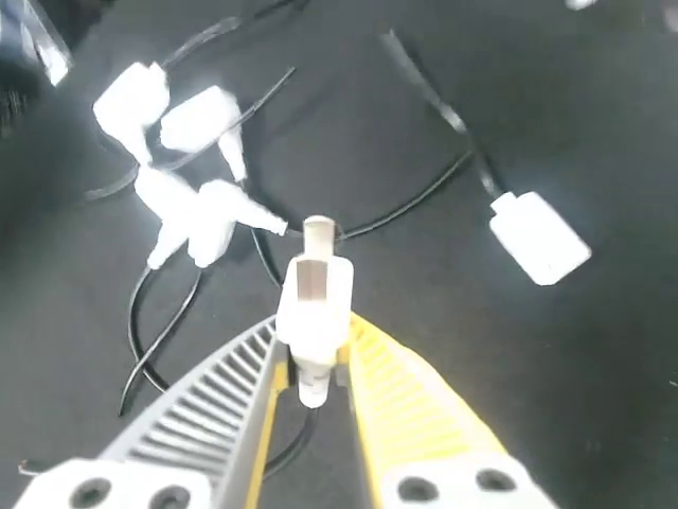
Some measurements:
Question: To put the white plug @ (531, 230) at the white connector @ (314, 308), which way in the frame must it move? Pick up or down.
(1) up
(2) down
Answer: 2

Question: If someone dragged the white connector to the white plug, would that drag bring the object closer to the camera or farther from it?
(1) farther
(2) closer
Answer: 1

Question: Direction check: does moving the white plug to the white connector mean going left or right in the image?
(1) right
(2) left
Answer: 2

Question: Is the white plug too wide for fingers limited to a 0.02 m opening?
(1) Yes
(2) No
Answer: 1

